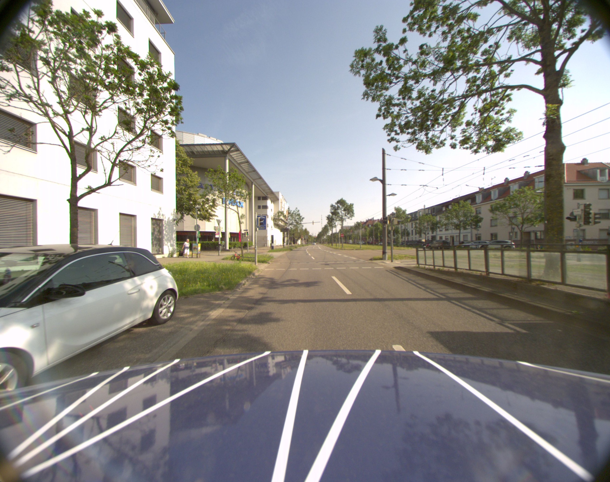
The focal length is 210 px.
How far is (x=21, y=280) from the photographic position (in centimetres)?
228

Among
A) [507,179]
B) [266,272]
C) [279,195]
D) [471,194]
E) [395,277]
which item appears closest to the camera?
[395,277]

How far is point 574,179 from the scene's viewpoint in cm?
3283

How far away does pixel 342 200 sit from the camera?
4192cm

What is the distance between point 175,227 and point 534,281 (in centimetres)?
2258

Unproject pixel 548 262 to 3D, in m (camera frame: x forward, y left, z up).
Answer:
(5.17, -5.85, -0.46)

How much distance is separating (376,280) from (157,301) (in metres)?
7.55

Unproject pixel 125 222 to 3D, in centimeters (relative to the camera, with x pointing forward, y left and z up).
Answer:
(1475, 1248, 146)

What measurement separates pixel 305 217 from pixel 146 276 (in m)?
38.7

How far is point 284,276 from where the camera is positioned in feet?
34.4

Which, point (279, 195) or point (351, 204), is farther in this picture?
point (279, 195)

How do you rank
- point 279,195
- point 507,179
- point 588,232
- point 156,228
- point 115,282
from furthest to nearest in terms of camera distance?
1. point 279,195
2. point 507,179
3. point 588,232
4. point 156,228
5. point 115,282

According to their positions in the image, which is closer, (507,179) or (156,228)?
(156,228)

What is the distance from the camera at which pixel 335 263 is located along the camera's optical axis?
1629cm

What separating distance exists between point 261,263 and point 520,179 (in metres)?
55.6

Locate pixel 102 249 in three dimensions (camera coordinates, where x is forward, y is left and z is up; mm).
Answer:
(12742, 12106, -388)

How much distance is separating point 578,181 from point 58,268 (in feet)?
177

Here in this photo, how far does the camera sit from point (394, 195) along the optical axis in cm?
1608

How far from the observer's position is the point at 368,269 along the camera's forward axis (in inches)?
472

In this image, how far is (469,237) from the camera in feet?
170

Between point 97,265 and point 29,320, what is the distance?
3.35 ft

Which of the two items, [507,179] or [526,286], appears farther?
[507,179]

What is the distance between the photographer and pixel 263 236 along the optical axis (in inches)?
2707
